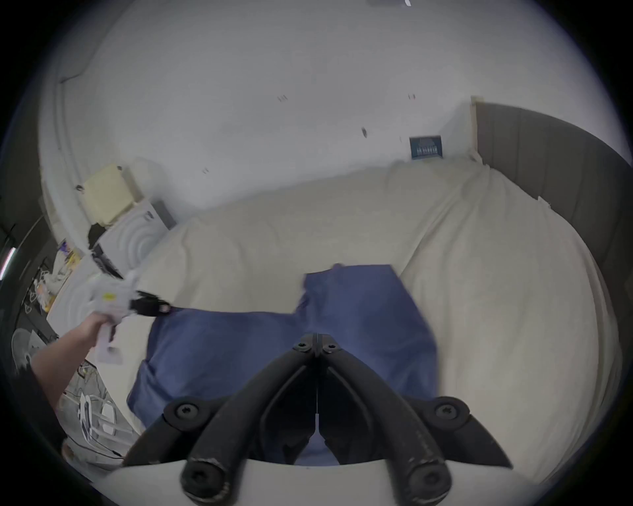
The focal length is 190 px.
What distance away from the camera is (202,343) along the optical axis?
327 millimetres

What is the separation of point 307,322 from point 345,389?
249mm

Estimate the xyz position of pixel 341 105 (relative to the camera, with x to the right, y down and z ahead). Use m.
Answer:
(0.118, -0.697, 0.697)

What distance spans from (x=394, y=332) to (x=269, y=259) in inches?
13.89

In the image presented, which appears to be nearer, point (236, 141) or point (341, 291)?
point (341, 291)

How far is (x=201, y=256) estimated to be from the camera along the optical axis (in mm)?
628

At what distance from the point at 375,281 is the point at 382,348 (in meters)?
0.121

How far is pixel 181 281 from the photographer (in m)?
0.538

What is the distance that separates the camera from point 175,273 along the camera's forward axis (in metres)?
0.597

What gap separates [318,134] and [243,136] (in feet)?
1.357

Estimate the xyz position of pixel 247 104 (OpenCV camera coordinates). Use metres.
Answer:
(-0.358, -0.767, 0.725)

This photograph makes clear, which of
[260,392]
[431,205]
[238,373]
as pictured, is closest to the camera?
[260,392]

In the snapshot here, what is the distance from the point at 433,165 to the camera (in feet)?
2.216

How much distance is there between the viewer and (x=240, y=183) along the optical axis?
1031mm

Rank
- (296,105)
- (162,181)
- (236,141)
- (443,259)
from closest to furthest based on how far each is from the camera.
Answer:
(443,259), (296,105), (236,141), (162,181)

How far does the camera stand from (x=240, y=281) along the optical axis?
0.450 m

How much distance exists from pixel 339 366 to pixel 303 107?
0.999 metres

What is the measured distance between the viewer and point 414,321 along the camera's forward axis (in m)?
0.243

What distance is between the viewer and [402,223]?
1.399 ft

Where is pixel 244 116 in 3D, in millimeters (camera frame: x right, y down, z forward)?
(-376, -721, 768)

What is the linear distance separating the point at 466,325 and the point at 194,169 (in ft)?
4.769

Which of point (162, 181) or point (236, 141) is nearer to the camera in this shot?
point (236, 141)

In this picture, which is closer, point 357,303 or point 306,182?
point 357,303
